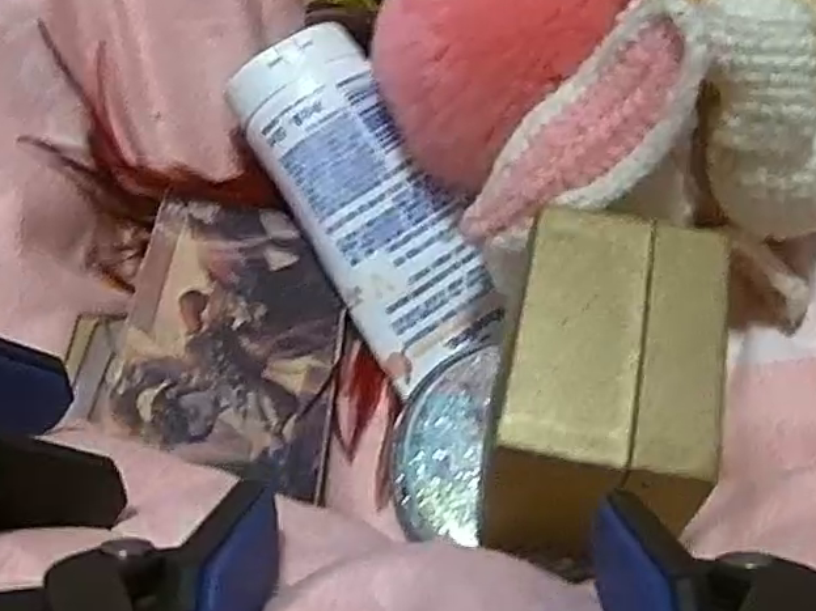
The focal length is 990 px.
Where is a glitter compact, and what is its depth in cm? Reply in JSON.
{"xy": [439, 446], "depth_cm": 24.7}
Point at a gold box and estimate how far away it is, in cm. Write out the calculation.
Position in the image: (612, 368)
Endpoints: (498, 375), (724, 409)
Span in pixels = √((724 − 498)² + (409 − 375)²) = 229 px
Actual span ≈ 4.4 cm
Distance from the camera = focal length × actual span ÷ span in pixels = 990 × 4.4 ÷ 229 = 19.0 cm
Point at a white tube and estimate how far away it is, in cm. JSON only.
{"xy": [360, 198], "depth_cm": 27.5}
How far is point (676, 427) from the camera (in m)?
0.182
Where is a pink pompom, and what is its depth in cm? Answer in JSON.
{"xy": [506, 13], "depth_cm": 24.6}
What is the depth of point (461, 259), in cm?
27.6
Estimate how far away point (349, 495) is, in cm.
25.5
